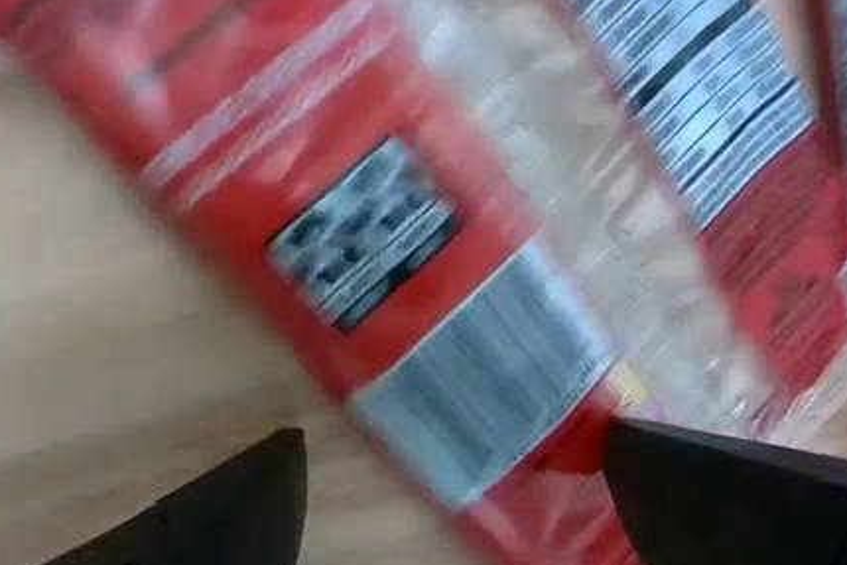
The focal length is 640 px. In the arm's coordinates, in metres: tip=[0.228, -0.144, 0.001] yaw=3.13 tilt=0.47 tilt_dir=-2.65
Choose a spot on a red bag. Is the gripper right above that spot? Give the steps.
Red bag: at (408, 315)
Going straight down, the gripper lands at: (452, 453)
Offset right in the picture ≈ -0.012 m
Offset up in the picture ≈ 0.025 m
Picture right, in the arm's axes = (cos(yaw), sin(yaw)) = (cos(3.13), sin(3.13)) = (-1.000, 0.012)
Picture up, in the arm's axes = (-sin(yaw), cos(yaw)) = (-0.012, -1.000)
Move = offset right × picture right + offset up × picture up = -0.012 × (-1.000, 0.012) + 0.025 × (-0.012, -1.000) = (0.012, -0.025) m
New position = tip + move = (0.228, -0.144) + (0.012, -0.025) = (0.240, -0.169) m
Length of the move = √(0.012² + (-0.025)²) = 0.028 m
Lined up (within 0.02 m)? 0.028 ≥ 0.02, so no
